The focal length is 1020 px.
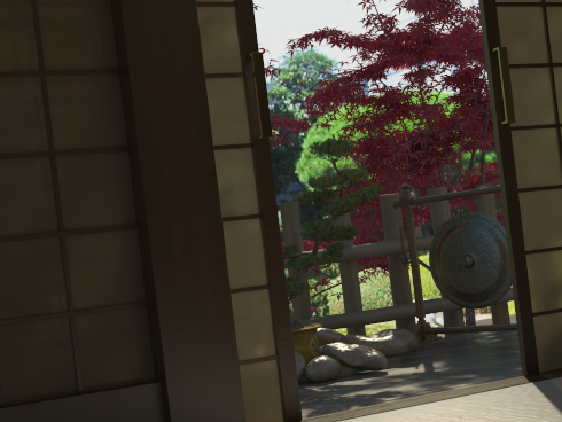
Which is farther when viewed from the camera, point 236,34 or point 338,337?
point 338,337

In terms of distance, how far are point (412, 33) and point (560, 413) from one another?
210 inches

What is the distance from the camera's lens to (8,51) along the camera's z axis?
10.2ft

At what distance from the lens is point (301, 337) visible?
5682 millimetres

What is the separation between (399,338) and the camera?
581cm

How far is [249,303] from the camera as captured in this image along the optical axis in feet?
11.6

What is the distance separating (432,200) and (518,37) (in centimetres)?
226

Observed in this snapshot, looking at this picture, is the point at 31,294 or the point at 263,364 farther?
the point at 263,364

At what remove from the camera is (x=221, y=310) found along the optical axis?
128 inches

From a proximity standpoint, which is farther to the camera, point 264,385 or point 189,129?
point 264,385

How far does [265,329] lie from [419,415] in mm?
609

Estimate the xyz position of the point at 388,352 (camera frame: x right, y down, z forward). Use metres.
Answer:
(0.60, 0.80, 5.76)

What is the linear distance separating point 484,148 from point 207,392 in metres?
5.51

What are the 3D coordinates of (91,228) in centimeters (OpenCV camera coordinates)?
(-60, 6, 317)

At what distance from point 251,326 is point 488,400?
0.84 meters

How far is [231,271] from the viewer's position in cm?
351

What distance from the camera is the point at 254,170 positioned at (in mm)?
3594

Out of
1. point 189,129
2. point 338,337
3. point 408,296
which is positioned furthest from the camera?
point 408,296

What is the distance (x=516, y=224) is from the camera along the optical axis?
13.5 ft

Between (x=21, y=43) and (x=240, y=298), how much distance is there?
1126 mm

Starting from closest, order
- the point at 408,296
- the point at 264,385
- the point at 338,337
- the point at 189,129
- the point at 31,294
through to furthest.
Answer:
the point at 31,294
the point at 189,129
the point at 264,385
the point at 338,337
the point at 408,296

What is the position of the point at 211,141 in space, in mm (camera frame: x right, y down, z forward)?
(-226, -224, 3301)

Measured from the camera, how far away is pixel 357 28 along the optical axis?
10.8m
